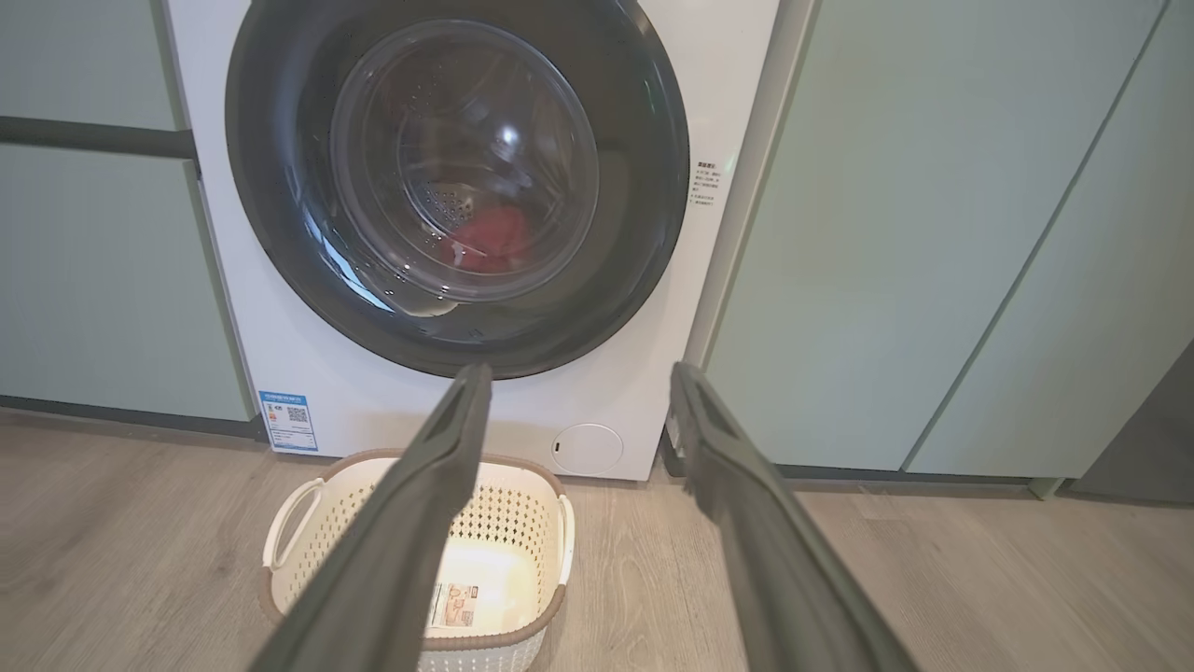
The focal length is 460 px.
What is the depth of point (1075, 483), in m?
0.894
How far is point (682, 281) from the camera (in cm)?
59.4
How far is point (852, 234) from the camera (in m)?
0.581
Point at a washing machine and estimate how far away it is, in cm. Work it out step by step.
Position in the image: (470, 150)
Opposite edges: (214, 239), (714, 239)
Size in the image = 714 - 214 = 500 px
Actual size ~ 61.7 cm
Distance from the camera = focal length * actual size / size in the image = 460 * 61.7 / 500 = 56.8 cm
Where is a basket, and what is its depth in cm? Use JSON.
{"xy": [507, 549], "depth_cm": 64.9}
